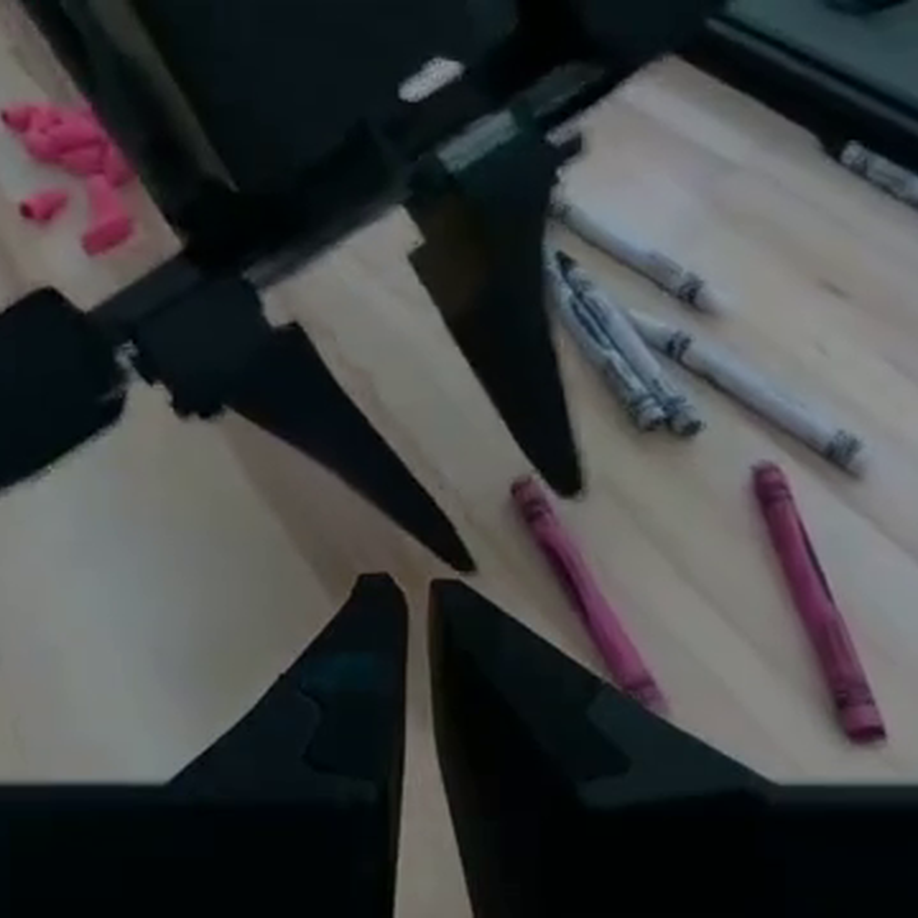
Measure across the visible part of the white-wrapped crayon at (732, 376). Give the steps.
Actual span ~ 8.6 cm
Edge pixels: (631, 311), (863, 460)
Span in the image = sqrt((863 - 631)**2 + (460 - 311)**2) = 276 px
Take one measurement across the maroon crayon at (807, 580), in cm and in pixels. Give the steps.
Actual span ~ 8.0 cm
Edge pixels: (764, 465), (868, 740)
Span in the image = sqrt((868 - 764)**2 + (740 - 465)**2) = 294 px
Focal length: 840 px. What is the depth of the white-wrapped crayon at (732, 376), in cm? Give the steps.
Depth = focal length * actual span / span in the image = 840 * 8.6 / 276 = 26.2 cm
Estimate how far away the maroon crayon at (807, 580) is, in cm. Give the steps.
Depth = focal length * actual span / span in the image = 840 * 8.0 / 294 = 22.9 cm
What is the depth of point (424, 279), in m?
0.207
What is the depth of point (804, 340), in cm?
28.0
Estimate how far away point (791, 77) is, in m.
0.339
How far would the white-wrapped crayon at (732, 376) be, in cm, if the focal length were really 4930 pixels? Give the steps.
Depth = focal length * actual span / span in the image = 4930 * 8.6 / 276 = 153.6 cm
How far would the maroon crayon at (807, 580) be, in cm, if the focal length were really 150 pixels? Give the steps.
Depth = focal length * actual span / span in the image = 150 * 8.0 / 294 = 4.1 cm
